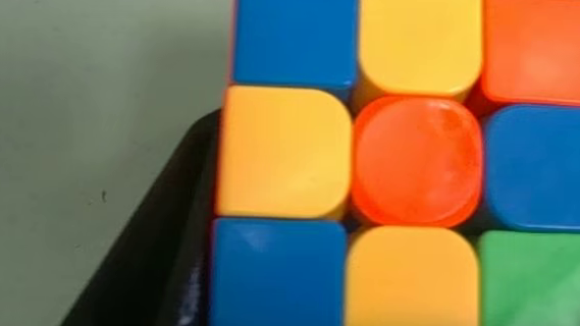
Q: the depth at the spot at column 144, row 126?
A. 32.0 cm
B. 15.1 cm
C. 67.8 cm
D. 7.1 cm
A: B
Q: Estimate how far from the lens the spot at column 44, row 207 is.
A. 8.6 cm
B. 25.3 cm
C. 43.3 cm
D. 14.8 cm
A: D
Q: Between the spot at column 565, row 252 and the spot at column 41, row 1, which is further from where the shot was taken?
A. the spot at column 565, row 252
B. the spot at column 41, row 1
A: B
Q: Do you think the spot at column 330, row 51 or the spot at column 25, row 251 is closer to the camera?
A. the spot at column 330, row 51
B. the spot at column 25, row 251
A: A
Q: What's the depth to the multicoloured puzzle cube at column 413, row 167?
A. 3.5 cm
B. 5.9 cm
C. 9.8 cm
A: C
